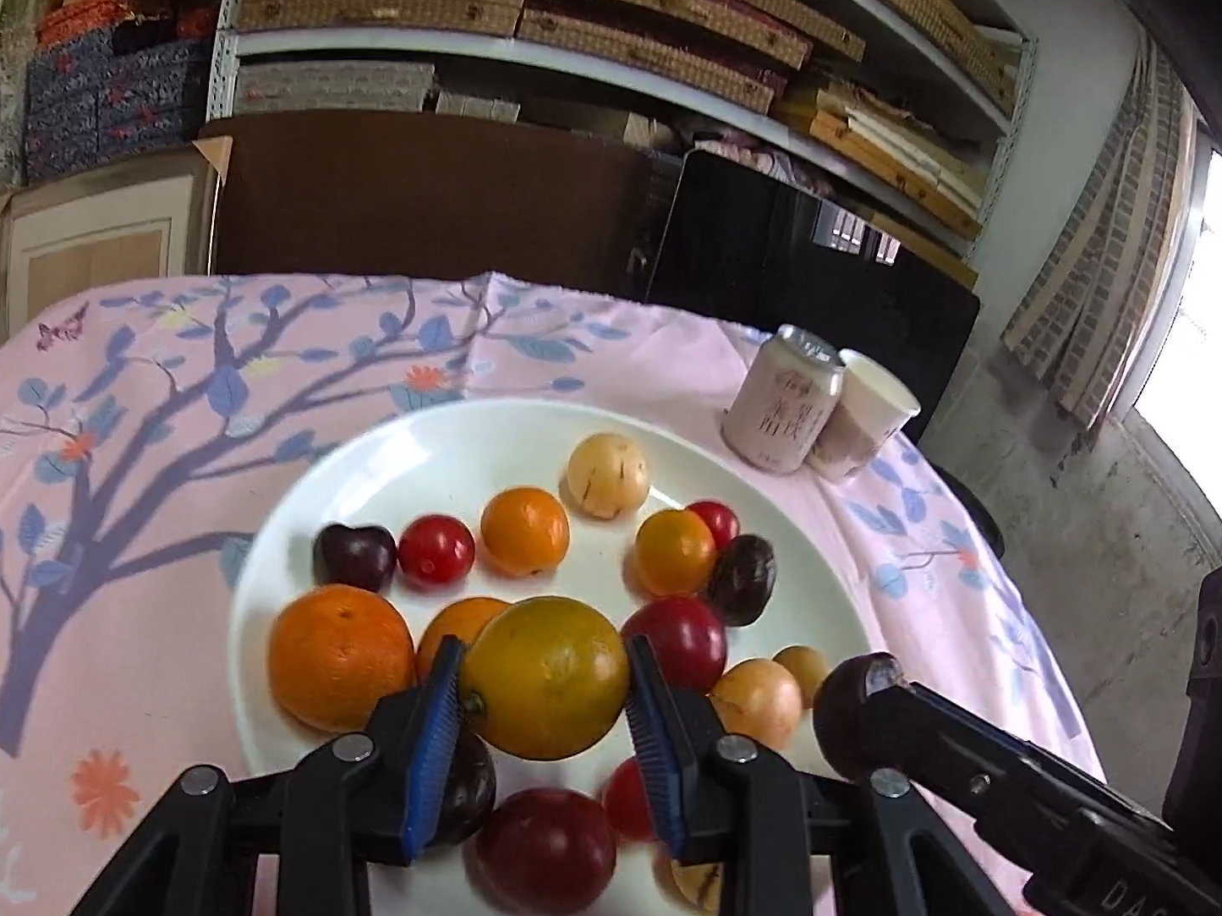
### Can you tell whether the yellow-orange fruit is broader than 0.02 metres?
Yes.

### Determine whether the white paper cup or the wide white oval plate is closer to the camera.
The wide white oval plate.

### Which object lies further away from the lens, the yellow-orange fruit or the pale drink can?
The pale drink can.

### how far apart the pink tree-and-deer-printed tabletop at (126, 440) and the white paper cup at (865, 428)
(in m)
0.469 metres.

